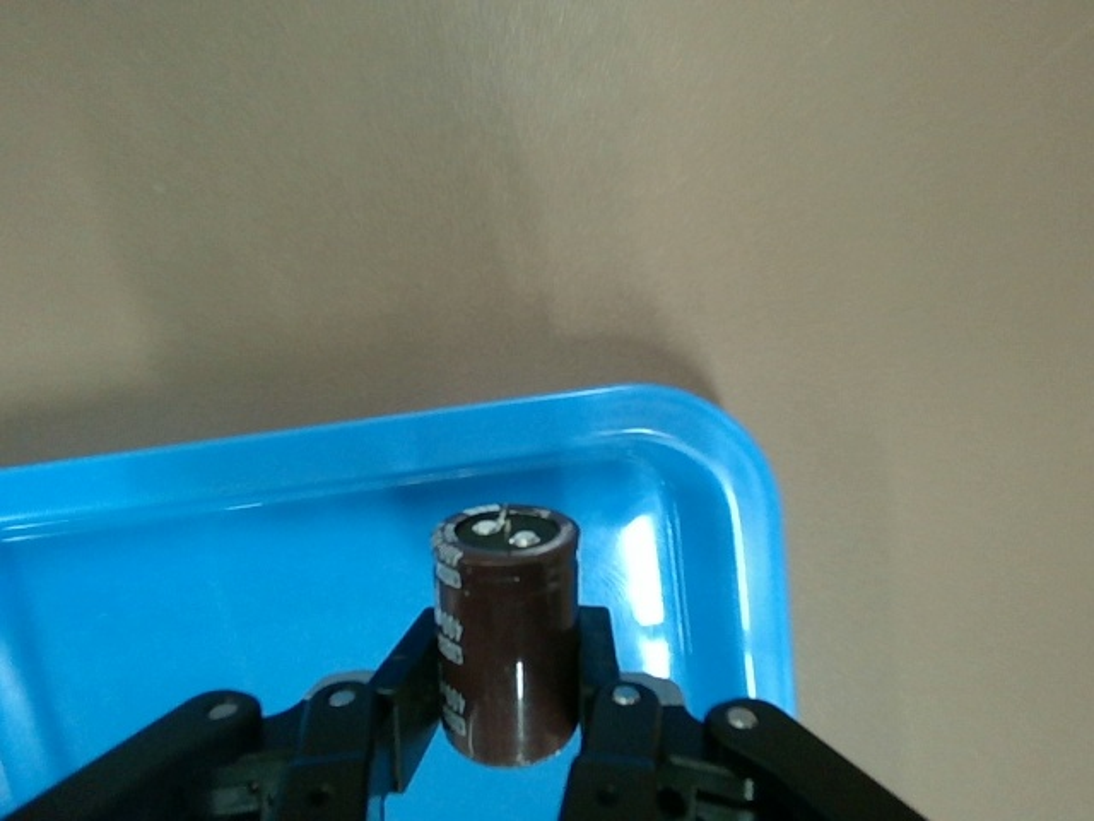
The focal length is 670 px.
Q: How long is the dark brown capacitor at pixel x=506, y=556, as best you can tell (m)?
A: Best guess, 0.05 m.
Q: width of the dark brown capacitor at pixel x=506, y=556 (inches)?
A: Looks like 1 in.
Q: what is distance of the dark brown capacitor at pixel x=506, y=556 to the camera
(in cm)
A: Estimated at 12 cm.
